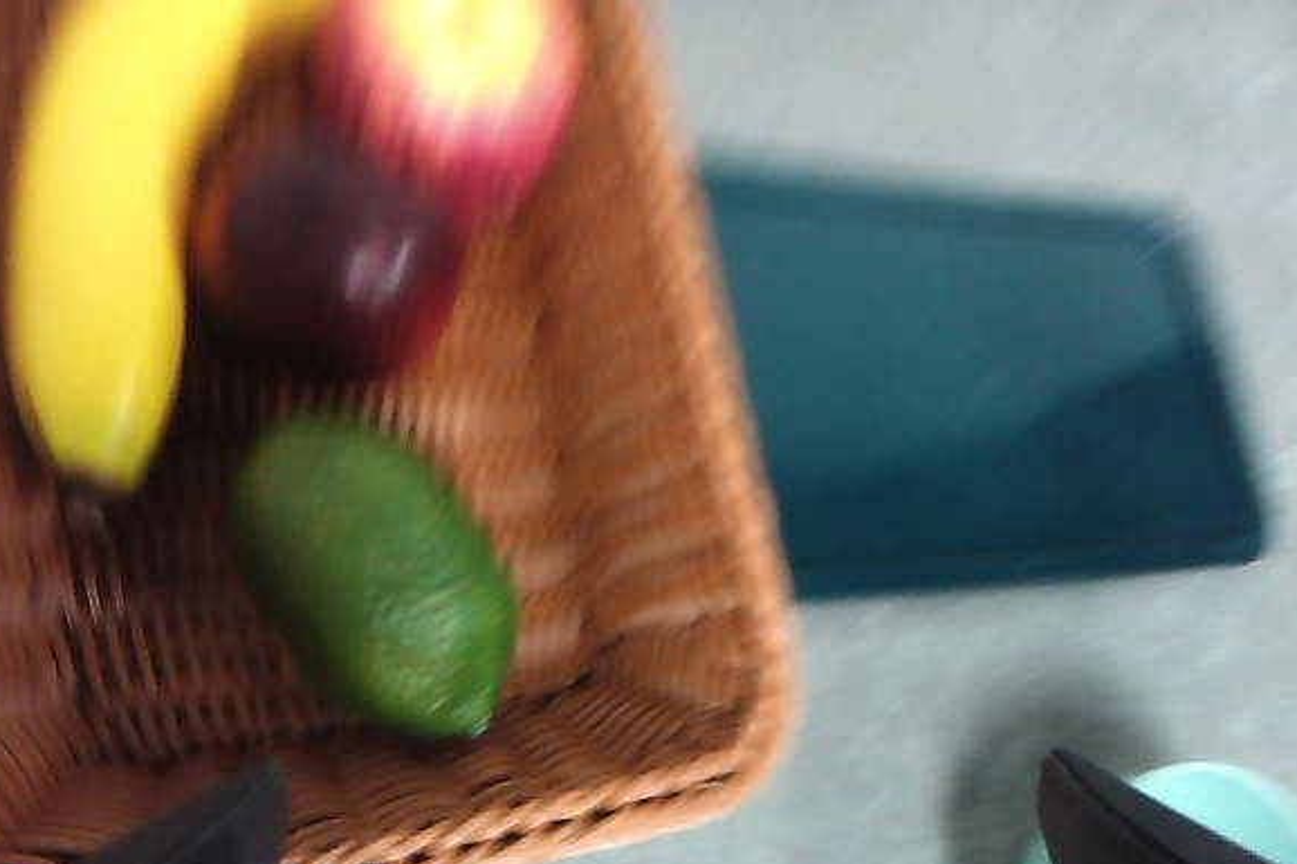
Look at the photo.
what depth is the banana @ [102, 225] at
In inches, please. 9.3 in
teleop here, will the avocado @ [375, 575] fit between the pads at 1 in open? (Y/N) N
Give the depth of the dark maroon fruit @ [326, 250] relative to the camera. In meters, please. 0.237 m
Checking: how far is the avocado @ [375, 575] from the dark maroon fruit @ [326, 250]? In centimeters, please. 7.7 cm
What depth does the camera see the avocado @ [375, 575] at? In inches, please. 9.1 in
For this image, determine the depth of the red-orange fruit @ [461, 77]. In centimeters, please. 25.7 cm
